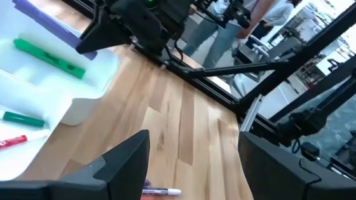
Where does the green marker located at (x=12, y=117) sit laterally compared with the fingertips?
23.3 centimeters left
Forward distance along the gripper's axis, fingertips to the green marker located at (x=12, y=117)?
15.4 centimeters
